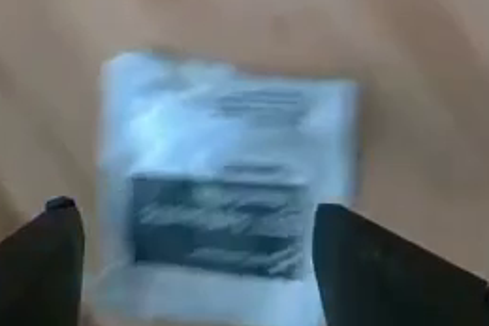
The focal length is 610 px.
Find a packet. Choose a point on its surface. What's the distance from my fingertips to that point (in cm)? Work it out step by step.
Where the fingertips would meet: at (212, 240), depth ~ 11.0 cm
Packet: at (224, 155), depth ~ 12.3 cm
Ahead = object depth - fingertip depth = 12.3 - 11.0 = 1.3 cm
Right of the fingertips ~ 0.4 cm
Down from the fingertips ~ -1.5 cm
Total distance = sqrt(ahead**2 + right**2 + down**2) = sqrt(1.3**2 + 0.4**2 + (-1.5)**2) = 2.0 cm
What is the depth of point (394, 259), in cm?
8.2
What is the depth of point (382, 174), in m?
0.118
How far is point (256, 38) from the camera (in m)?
0.124
